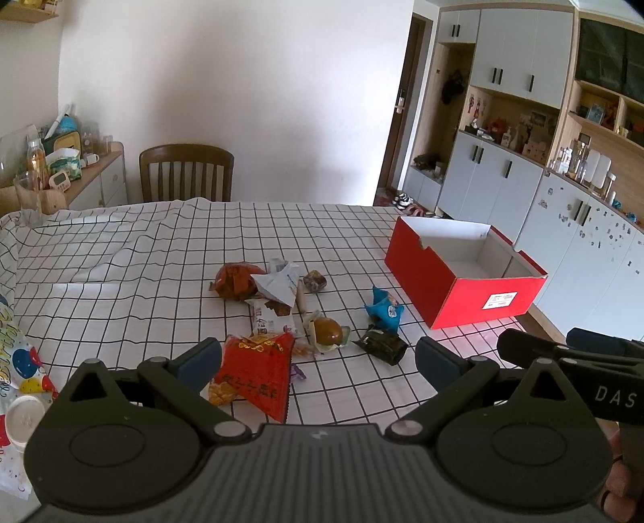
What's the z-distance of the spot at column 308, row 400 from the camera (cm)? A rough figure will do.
34

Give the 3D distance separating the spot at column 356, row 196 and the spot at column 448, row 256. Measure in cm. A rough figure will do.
98

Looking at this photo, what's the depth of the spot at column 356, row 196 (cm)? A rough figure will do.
157

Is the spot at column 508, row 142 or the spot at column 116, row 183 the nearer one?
spot at column 116, row 183

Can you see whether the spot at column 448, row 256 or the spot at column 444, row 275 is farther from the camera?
spot at column 448, row 256

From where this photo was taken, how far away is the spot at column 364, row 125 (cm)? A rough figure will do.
134

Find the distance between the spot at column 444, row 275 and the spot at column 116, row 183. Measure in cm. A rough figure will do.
124

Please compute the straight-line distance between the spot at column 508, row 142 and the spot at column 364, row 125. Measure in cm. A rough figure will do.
169

